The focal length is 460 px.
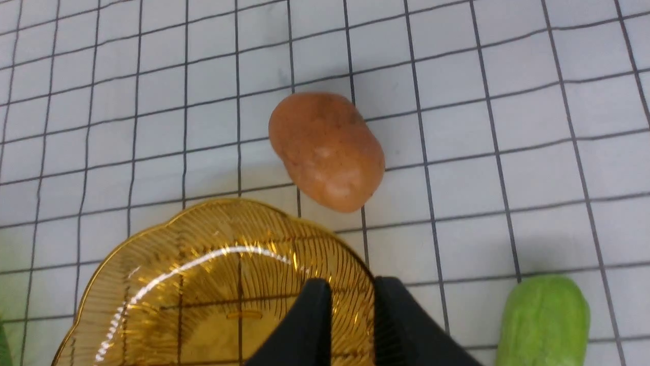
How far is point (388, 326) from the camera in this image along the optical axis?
91 mm

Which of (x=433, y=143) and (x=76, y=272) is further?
(x=76, y=272)

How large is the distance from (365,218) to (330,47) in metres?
0.143

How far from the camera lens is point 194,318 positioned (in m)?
0.342

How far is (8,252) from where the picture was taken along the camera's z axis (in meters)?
0.407

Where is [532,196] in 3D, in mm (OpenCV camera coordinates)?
(135, 9, 300)

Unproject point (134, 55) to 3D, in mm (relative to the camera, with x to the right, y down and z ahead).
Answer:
(-171, -115, 426)

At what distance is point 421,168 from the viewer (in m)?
0.326

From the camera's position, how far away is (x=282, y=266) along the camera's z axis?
13.01 inches

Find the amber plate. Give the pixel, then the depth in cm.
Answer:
(203, 265), 34.1 cm

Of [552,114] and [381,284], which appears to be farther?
[552,114]

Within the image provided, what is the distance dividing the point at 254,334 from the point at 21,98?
1.076 ft

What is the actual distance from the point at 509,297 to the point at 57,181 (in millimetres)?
376

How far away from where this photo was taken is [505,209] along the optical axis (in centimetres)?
30.3

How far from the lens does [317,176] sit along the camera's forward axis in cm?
29.2

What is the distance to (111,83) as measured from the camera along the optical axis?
425 mm

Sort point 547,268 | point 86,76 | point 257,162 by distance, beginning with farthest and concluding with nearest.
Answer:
1. point 86,76
2. point 257,162
3. point 547,268

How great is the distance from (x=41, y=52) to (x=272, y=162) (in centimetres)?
27.7
